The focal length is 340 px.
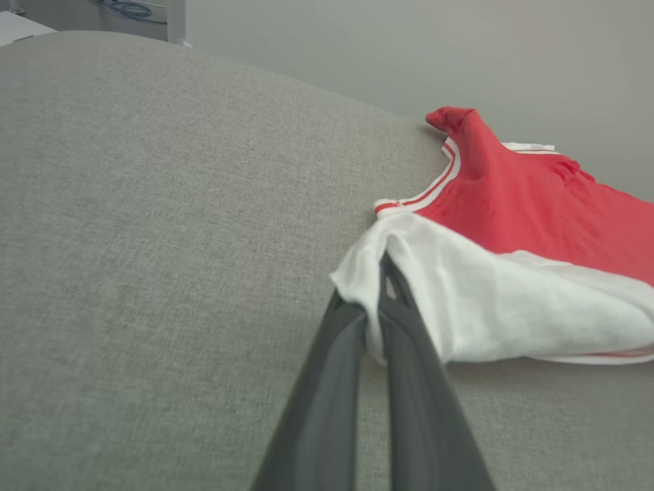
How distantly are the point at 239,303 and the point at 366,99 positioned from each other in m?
0.514

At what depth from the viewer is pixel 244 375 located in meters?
0.143

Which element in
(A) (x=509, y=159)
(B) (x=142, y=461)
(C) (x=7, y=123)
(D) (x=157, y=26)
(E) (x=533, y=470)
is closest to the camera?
(B) (x=142, y=461)

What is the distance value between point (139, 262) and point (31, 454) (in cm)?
7.9

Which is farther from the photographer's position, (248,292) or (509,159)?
(509,159)

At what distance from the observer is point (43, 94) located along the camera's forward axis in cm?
23.0

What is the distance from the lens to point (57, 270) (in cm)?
15.4

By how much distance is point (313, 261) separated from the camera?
18.5 centimetres

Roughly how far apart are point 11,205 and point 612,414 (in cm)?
33.2

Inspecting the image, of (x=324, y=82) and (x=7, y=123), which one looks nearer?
(x=7, y=123)

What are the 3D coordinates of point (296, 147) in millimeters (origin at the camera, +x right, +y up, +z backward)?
(-22, 73, -247)

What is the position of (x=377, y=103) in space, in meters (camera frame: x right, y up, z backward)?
(0.089, 0.253, -0.575)

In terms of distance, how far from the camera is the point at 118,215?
0.177 meters

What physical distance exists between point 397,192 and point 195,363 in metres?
0.169

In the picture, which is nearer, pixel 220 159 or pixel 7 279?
pixel 7 279

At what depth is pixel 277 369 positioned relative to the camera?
0.147m

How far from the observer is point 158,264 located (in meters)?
0.165

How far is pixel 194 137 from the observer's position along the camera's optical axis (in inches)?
8.97

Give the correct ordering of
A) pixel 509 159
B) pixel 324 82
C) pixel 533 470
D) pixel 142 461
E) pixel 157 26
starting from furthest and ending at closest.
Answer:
pixel 157 26 > pixel 324 82 > pixel 509 159 > pixel 533 470 > pixel 142 461

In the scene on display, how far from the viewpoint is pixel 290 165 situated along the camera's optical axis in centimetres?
23.1

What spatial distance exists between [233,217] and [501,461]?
18.0 cm

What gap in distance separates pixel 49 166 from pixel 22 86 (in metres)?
0.097

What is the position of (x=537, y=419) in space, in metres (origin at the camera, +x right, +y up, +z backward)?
(0.106, -0.089, -0.159)
